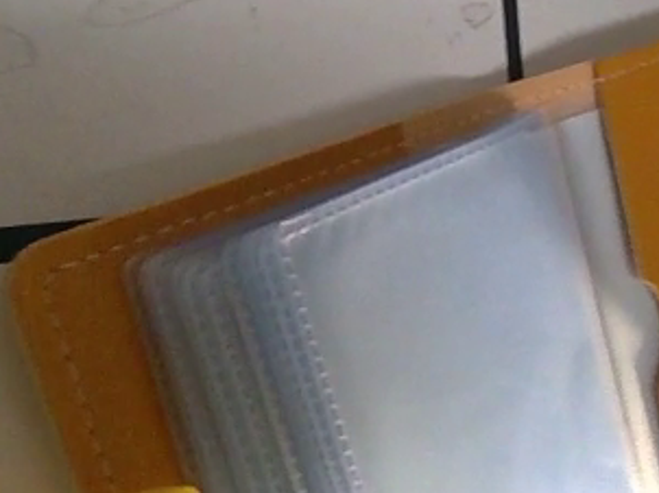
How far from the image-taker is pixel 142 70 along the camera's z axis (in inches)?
4.30

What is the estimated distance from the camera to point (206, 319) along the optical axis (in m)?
0.102

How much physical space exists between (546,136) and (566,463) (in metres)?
0.052

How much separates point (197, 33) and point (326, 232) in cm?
3.1

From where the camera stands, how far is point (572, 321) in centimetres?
13.6

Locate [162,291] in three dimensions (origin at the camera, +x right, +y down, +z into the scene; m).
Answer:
(-0.019, 0.005, 0.103)

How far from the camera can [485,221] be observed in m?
0.123

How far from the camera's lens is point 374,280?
0.110 metres

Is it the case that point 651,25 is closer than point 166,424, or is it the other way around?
point 166,424

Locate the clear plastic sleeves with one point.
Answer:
[448,391]

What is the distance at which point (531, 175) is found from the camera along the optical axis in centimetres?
13.0

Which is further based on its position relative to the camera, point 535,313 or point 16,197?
point 535,313

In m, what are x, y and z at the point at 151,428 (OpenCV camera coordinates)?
(-0.021, 0.022, 0.106)

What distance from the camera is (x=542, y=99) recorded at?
0.463 ft

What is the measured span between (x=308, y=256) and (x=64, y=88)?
34 mm

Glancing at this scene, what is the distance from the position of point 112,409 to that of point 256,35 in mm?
51

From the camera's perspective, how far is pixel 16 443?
0.333 feet
